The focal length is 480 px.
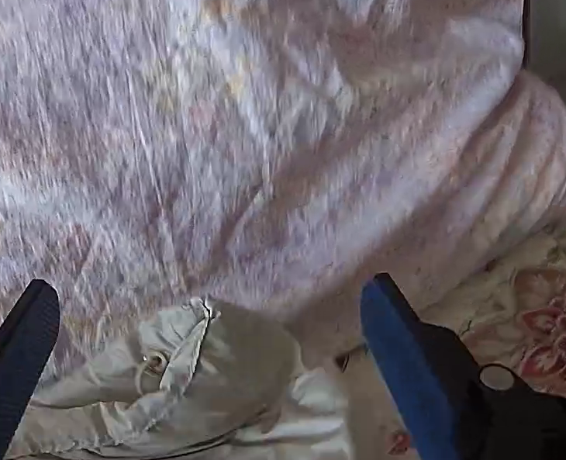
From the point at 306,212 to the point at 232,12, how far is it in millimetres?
116

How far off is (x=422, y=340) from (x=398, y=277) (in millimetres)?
196

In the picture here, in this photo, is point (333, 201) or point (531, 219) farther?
point (531, 219)

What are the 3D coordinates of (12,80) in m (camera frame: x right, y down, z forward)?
(-0.142, -0.076, 0.213)

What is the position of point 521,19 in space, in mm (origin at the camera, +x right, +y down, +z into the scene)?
(224, -178, 365)

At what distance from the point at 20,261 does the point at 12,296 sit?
0.96 inches

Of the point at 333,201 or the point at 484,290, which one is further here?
the point at 484,290

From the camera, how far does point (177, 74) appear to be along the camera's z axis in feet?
0.751

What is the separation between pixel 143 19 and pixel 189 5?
25 mm

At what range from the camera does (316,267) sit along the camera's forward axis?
0.891 ft

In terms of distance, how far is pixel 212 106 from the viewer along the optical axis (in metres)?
0.233

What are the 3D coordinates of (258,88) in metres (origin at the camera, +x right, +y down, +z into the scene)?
(-0.012, -0.071, 0.234)

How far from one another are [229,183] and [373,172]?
3.41 inches

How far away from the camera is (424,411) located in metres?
0.082

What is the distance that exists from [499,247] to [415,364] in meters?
0.262

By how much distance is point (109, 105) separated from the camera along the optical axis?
225 mm

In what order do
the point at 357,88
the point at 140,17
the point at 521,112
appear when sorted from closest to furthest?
1. the point at 140,17
2. the point at 357,88
3. the point at 521,112

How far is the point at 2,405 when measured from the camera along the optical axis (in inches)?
2.85

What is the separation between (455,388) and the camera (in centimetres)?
7.8

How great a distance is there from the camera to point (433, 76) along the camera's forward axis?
283 millimetres

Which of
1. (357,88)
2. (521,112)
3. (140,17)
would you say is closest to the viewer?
(140,17)

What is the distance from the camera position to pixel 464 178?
11.31 inches

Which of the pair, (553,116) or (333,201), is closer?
(333,201)
